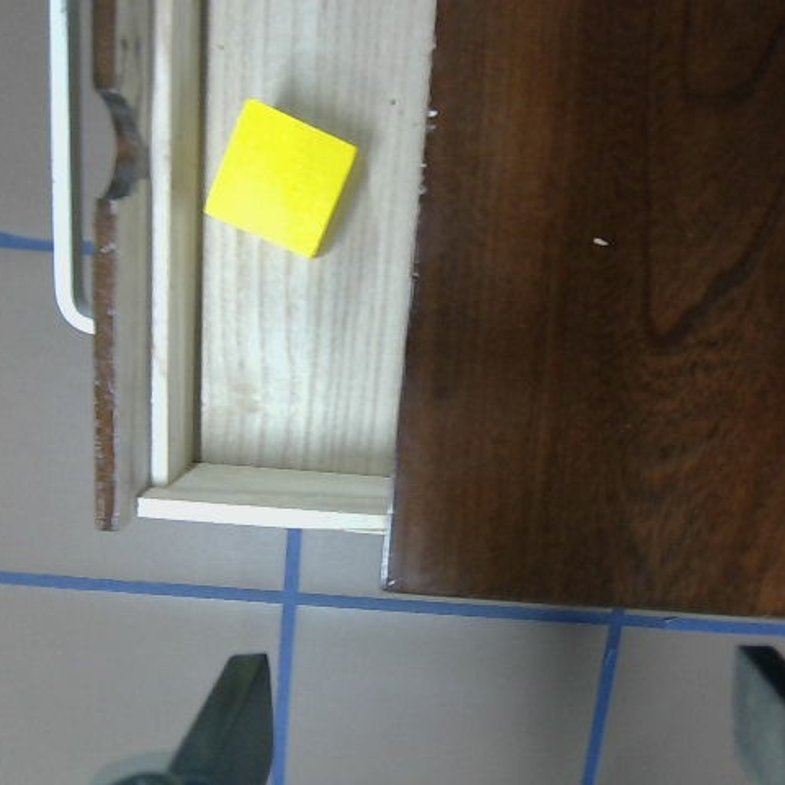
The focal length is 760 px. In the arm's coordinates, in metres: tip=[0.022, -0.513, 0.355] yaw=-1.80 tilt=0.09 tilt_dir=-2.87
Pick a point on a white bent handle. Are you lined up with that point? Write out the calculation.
White bent handle: pixel (67, 236)
Going straight down, the gripper lands at: (454, 469)
Gap right in the image ~ -0.166 m
Gap up in the image ~ 0.097 m
Image right, in the arm's axes = (cos(yaw), sin(yaw)) = (cos(-1.80), sin(-1.80)) = (-0.227, -0.974)
Image up, in the arm's axes = (-sin(yaw), cos(yaw)) = (0.974, -0.227)
Move = gap right * image right + gap up * image up = -0.166 * (-0.227, -0.974) + 0.097 * (0.974, -0.227) = (0.132, 0.140) m
Goal = tip + move = (0.022, -0.513) + (0.132, 0.140) = (0.154, -0.373) m
Distance to move = sqrt(0.132**2 + 0.140**2) = 0.192 m
Lined up (within 0.02 m)? 0.192 >= 0.02, so no
